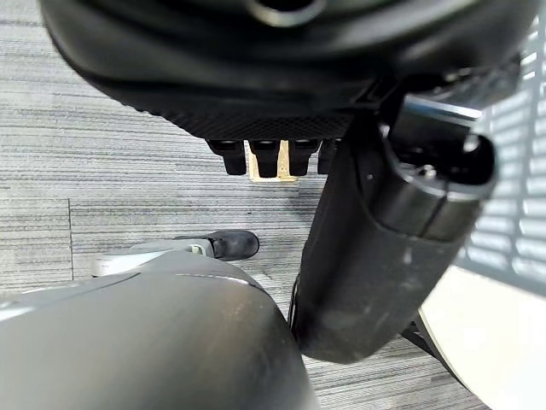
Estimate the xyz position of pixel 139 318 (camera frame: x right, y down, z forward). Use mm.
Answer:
(-41, 29, 74)

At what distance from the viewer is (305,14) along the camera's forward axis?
1.57 inches

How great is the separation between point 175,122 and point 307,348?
0.081 m

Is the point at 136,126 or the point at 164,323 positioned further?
the point at 136,126

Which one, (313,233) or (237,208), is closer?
(313,233)

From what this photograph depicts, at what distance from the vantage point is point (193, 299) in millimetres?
88

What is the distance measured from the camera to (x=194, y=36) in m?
0.043

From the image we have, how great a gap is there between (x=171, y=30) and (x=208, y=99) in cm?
1.5

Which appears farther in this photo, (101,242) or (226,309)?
(101,242)

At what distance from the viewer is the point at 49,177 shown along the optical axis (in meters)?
0.503

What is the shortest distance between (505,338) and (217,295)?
35.1 cm

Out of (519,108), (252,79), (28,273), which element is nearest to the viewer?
(252,79)

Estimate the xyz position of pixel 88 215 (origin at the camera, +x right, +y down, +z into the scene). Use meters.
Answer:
(-0.393, 0.001, 0.519)

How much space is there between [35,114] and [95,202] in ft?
0.645

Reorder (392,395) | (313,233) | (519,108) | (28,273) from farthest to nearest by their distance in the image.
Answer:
(392,395), (28,273), (519,108), (313,233)

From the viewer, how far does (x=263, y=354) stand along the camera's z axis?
7.5 centimetres

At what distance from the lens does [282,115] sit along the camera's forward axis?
6.5 cm

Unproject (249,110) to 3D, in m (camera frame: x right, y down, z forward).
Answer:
(-0.008, -0.025, 0.061)

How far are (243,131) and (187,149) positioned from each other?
20.41 inches

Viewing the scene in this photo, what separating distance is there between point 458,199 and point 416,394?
856mm

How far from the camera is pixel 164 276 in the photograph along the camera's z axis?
4.14 inches

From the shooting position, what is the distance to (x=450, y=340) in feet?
0.883

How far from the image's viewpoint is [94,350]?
0.196ft
